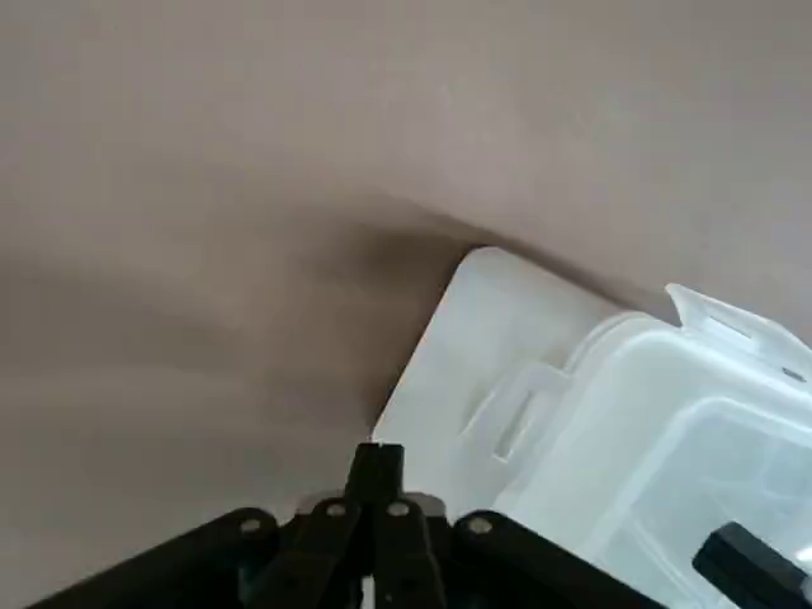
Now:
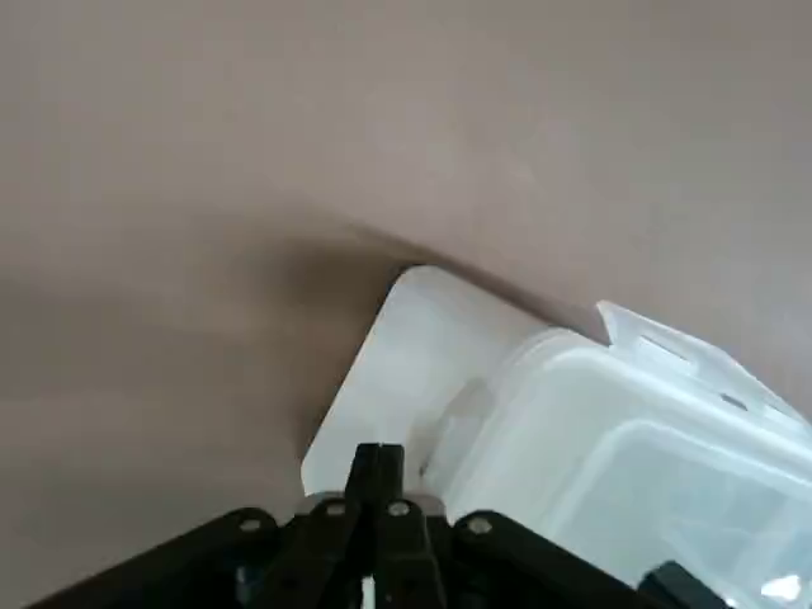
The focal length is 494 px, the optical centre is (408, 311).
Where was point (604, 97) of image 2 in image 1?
[666, 71]
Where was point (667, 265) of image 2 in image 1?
[723, 238]
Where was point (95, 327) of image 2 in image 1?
[187, 311]
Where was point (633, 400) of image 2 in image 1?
[705, 378]
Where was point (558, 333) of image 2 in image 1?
[632, 316]
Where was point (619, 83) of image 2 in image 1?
[682, 55]
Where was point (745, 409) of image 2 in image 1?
[803, 380]
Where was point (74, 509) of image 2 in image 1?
[170, 473]
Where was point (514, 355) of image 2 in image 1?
[591, 337]
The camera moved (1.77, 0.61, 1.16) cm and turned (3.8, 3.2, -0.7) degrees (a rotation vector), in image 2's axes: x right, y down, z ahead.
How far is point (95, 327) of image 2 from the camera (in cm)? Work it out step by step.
In image 1: (187, 311)
Lens distortion: small
Without the rotation = (187, 311) rotated by (-3.8, -3.2, 0.7) degrees = (152, 341)
Parallax in x = 152 − 95 = 57 px
Pixels from centre = 152 − 408 = -256 px
Depth = (focal length × move right − pixels from centre × move ahead) / parallax = (494 × 1.77 − (-256) × 1.16) / 57 = (874.38 − (-296.96)) / 57 = 1171.34 / 57 = 20.5 cm
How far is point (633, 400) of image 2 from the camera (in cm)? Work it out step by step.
In image 1: (705, 378)
Lens distortion: small
Without the rotation = (705, 378) rotated by (-3.8, -3.2, 0.7) degrees = (671, 412)
Parallax in x = 671 − 633 = 38 px
Pixels from centre = 671 − 408 = 263 px
Depth = (focal length × move right − pixels from centre × move ahead) / parallax = (494 × 1.77 − 263 × 1.16) / 38 = (874.38 − 305.08) / 38 = 569.3 / 38 = 15.0 cm
